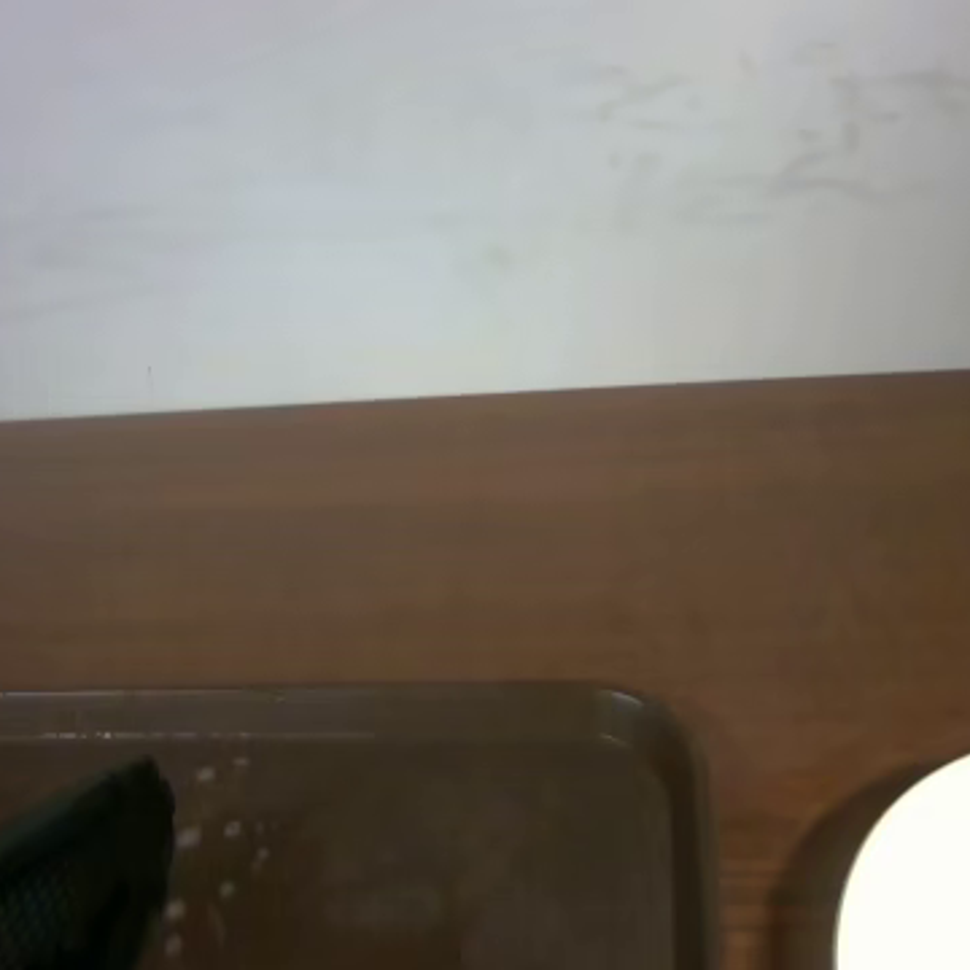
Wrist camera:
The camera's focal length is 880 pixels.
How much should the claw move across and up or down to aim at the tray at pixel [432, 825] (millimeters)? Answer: 53 millimetres to the left; 165 millimetres down
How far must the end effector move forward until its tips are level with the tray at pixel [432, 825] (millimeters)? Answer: 155 millimetres
